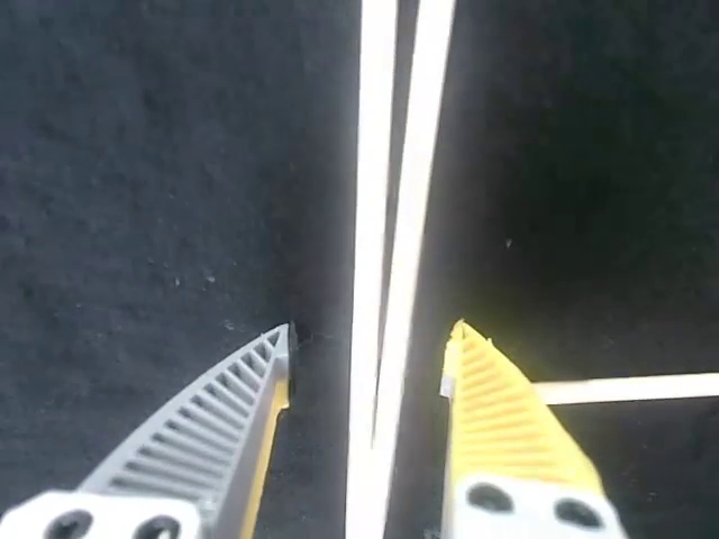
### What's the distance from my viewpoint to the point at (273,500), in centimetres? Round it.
16

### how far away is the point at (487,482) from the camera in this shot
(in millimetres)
76

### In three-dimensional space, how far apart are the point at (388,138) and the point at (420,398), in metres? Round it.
0.07

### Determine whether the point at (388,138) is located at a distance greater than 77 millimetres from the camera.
Yep.

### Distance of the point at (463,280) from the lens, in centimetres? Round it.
13

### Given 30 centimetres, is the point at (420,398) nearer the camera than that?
Yep.

